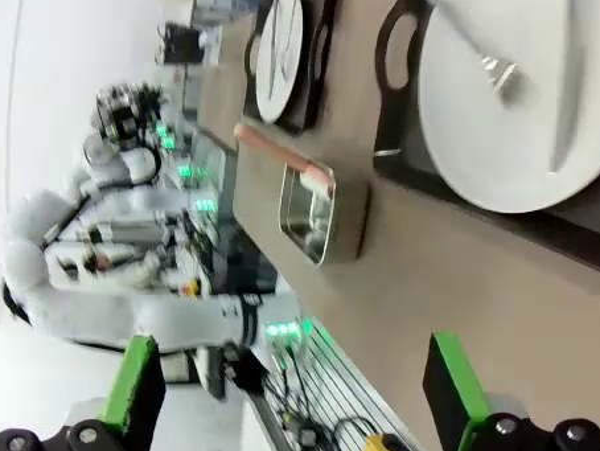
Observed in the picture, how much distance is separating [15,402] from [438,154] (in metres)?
3.51

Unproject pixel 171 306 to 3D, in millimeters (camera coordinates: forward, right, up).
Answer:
(1039, -289, -181)

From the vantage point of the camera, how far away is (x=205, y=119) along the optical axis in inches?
108.91

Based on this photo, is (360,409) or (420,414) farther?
(360,409)

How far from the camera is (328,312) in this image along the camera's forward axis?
69.7 centimetres

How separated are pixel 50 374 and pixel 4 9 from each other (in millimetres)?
2881

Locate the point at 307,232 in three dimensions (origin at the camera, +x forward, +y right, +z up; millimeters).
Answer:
(732, 11, -10)

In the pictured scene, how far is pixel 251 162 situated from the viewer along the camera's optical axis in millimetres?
1093

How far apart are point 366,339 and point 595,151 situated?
38.7 centimetres

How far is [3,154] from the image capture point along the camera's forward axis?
3327 mm

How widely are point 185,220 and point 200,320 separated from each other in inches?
49.35

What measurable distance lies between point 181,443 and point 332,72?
3145 mm

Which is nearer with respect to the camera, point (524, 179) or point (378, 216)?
point (524, 179)

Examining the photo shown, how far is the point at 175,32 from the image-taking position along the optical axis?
2.25 m

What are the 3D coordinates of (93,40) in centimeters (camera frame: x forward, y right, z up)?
(337.4, -165.2, 147.0)

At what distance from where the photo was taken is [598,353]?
11.37 inches

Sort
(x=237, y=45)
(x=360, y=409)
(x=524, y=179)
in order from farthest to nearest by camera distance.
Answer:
1. (x=237, y=45)
2. (x=360, y=409)
3. (x=524, y=179)

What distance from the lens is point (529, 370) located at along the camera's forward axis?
0.35 metres

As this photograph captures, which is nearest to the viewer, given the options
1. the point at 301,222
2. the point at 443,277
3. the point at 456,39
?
the point at 456,39

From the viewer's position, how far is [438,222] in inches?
18.70

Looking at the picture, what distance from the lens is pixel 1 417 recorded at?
8.877 feet

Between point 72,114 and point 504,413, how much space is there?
3977 millimetres

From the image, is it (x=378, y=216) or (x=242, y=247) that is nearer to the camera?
(x=378, y=216)
